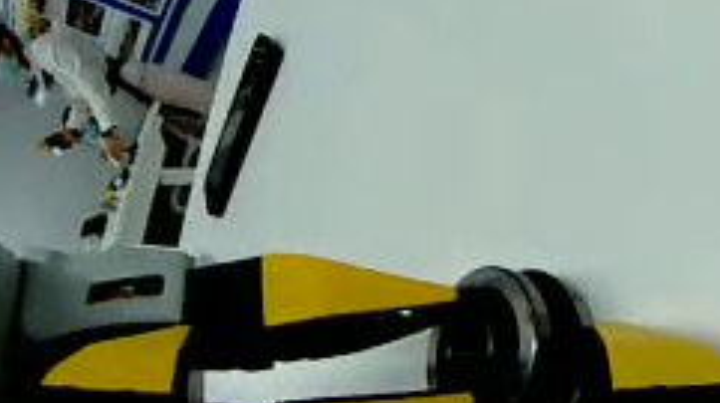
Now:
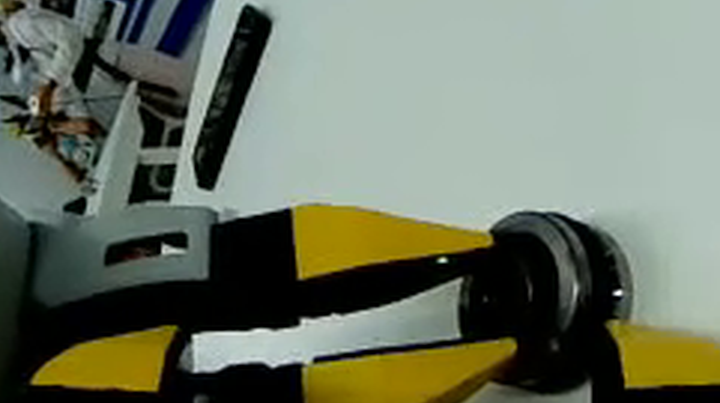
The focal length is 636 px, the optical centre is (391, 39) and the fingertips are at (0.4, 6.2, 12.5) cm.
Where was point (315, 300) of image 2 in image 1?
[283, 345]
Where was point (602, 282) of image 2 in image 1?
[564, 335]
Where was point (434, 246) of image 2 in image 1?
[399, 298]
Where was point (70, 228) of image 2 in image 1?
[57, 266]
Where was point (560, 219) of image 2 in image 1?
[525, 275]
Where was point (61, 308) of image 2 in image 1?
[46, 342]
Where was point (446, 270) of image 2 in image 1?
[411, 321]
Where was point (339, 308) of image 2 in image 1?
[309, 354]
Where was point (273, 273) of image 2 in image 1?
[241, 319]
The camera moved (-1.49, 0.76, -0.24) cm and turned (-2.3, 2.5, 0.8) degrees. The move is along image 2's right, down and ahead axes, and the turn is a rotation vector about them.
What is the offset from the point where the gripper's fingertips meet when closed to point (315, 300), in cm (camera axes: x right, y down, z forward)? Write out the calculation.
Match in image 1: (283, 345)
Lens distortion: too large to triangulate
Estimated depth ≈ 14.3 cm
Right of the camera ≈ -1.8 cm
Down from the camera ≈ 6.3 cm
Offset = (right, down, depth) − fingertips = (-1.8, 6.3, 14.3) − (0.4, 6.2, 12.5) = (-2.2, 0.1, 1.8) cm
If I closed now, would that point be between the fingertips? no
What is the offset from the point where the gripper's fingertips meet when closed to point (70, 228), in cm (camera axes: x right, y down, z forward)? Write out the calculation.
Match in image 1: (57, 266)
Lens distortion: too large to triangulate
Estimated depth ≈ 16.1 cm
Right of the camera ≈ -9.3 cm
Down from the camera ≈ 5.5 cm
Offset = (right, down, depth) − fingertips = (-9.3, 5.5, 16.1) − (0.4, 6.2, 12.5) = (-9.7, -0.7, 3.6) cm
If I closed now, would that point be between the fingertips? no
